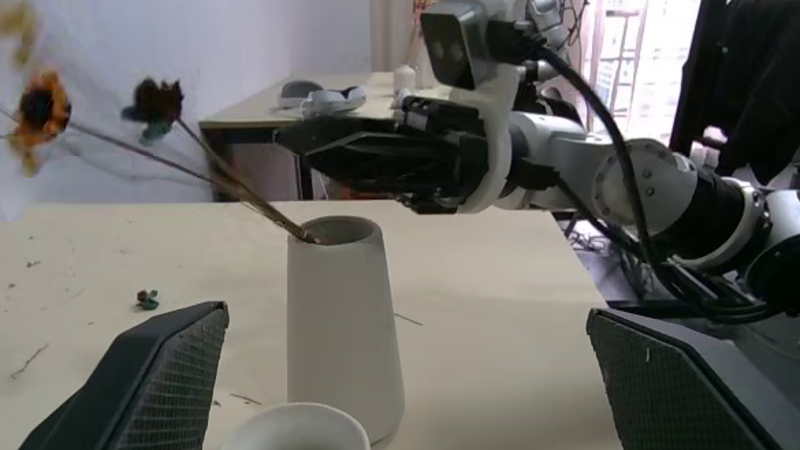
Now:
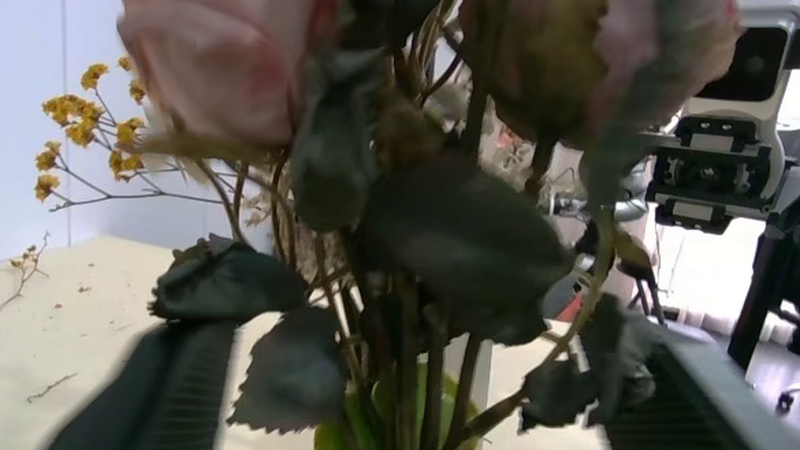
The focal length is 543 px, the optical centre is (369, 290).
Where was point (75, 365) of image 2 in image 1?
[45, 337]
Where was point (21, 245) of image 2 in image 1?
out of view
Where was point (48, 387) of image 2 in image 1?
[26, 362]
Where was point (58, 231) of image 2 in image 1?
out of view
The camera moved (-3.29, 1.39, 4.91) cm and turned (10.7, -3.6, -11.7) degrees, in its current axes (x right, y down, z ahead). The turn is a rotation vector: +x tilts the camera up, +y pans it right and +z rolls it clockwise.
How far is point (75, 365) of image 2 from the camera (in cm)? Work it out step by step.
In image 1: (45, 337)
Lens distortion: small
With the camera's turn undone = (45, 337) rotated by (-10.7, 3.6, 11.7) degrees = (70, 374)
Parallax in y = 374 - 365 = 9 px, too small to triangulate
Depth by eye ~ 48.2 cm
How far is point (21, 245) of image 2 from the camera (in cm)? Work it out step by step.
In image 1: out of view, so can't triangulate
Depth by eye ~ 71.9 cm
